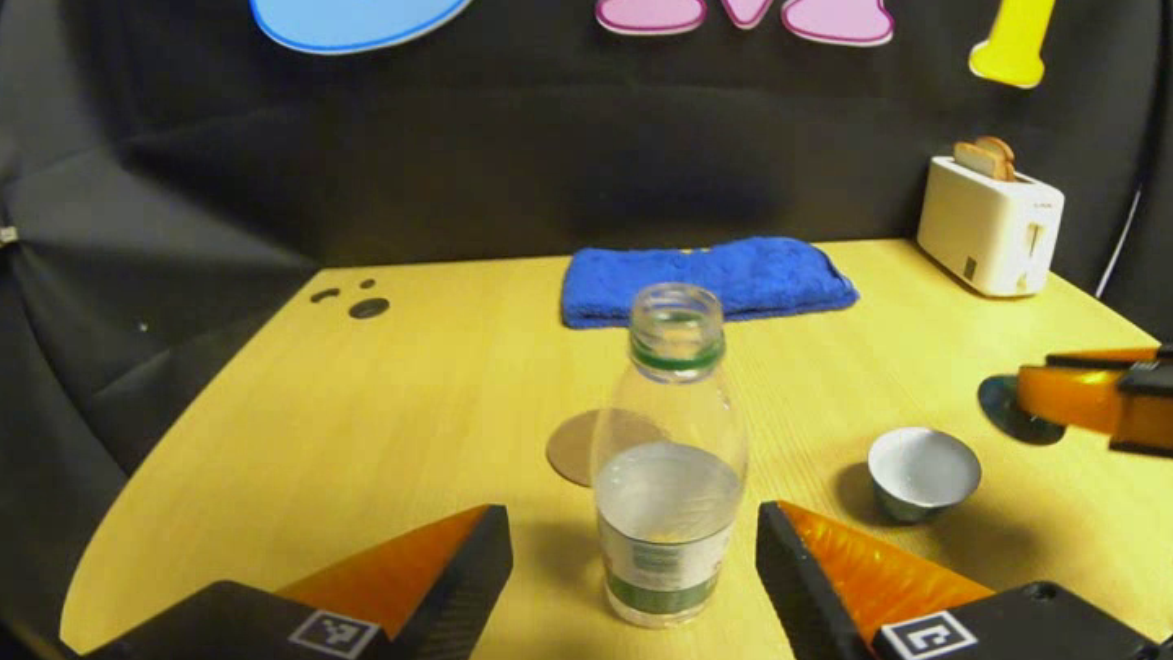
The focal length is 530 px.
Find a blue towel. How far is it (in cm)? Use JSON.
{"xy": [773, 277], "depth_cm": 58.6}
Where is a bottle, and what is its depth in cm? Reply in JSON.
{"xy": [672, 465], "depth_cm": 16.3}
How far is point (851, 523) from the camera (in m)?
0.292
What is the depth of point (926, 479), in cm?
29.2
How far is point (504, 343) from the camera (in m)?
0.512
